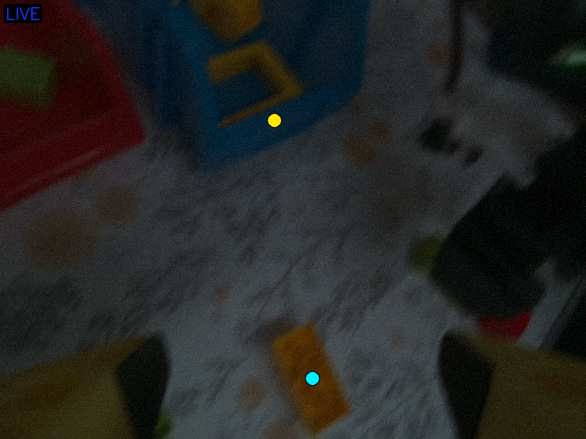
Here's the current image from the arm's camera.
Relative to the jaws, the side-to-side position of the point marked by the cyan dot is 9 millimetres right.
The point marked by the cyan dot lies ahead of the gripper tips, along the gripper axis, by 99 millimetres.
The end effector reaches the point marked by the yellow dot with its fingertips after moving 19 millimetres left, 24 millimetres up and 197 millimetres forward.
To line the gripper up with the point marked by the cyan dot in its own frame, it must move 127 millimetres down.
